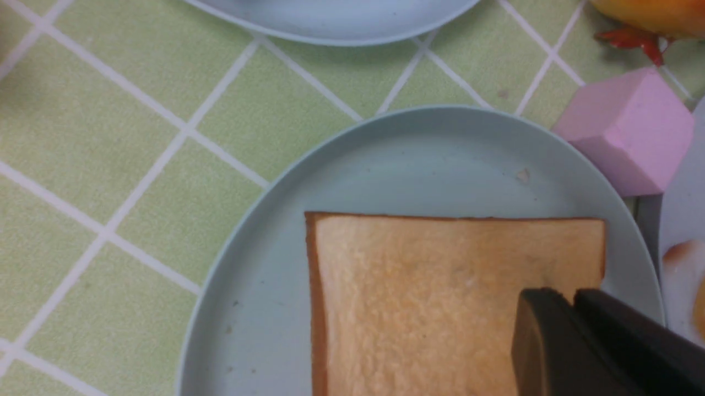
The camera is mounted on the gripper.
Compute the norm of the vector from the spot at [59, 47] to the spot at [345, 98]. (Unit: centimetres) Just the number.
8.9
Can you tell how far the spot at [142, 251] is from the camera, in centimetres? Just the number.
15.3
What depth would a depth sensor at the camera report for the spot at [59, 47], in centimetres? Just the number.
14.8
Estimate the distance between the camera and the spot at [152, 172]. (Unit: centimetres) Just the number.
15.5
